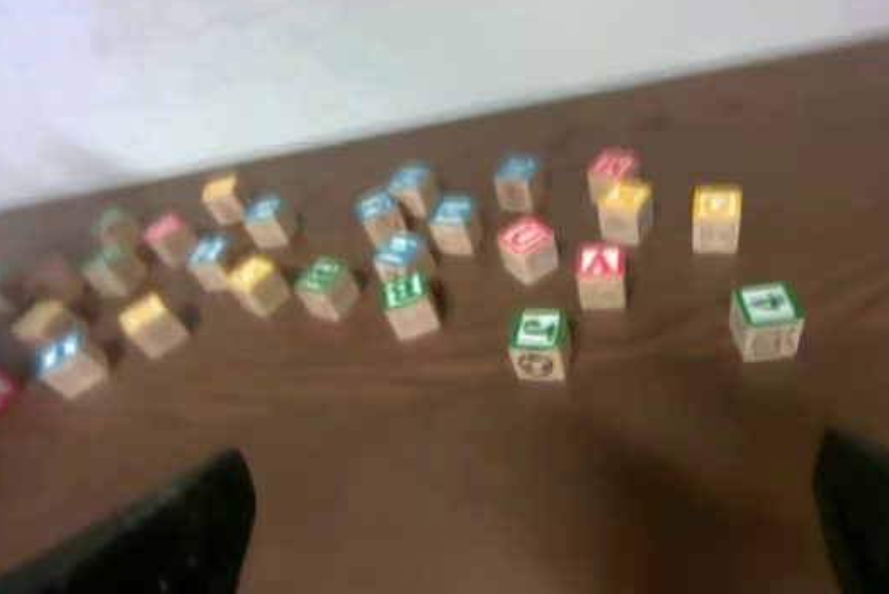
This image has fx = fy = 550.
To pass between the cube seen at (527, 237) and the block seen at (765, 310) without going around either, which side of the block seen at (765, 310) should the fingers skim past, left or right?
Left
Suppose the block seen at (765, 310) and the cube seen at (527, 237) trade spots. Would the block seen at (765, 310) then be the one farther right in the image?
No
